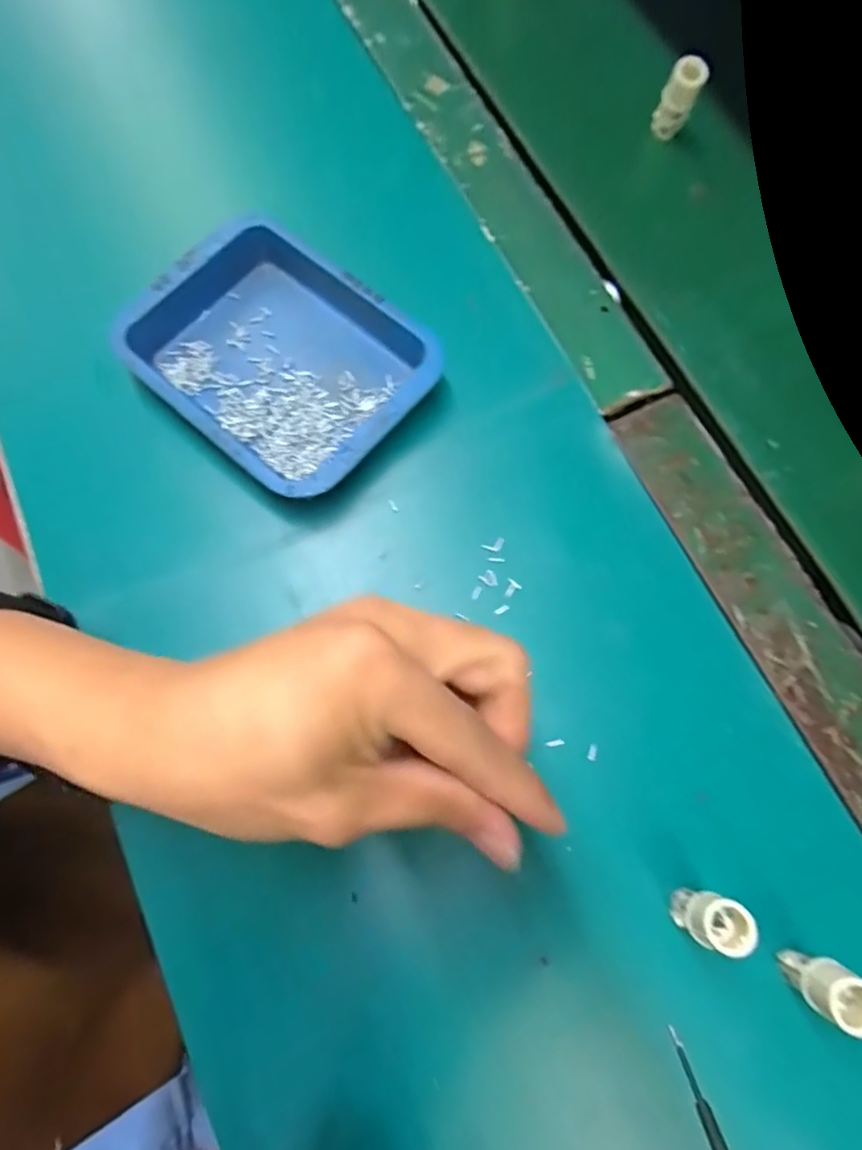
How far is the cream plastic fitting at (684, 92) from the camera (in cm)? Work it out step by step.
Edge pixels: (699, 56), (655, 138)
Actual span ≈ 6.1 cm
Apparent span = √((699 - 655)² + (138 - 56)²) = 93 px
Focal length ≈ 590 px
Distance from the camera = focal length × actual span / apparent span = 590 × 6.1 / 93 = 38.7 cm
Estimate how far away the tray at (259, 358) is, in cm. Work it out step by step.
Edge pixels: (177, 266), (382, 440)
Actual span ≈ 14.7 cm
Apparent span = √((382 - 177)² + (440 - 266)²) = 269 px
Distance from the camera = focal length × actual span / apparent span = 590 × 14.7 / 269 = 32.2 cm
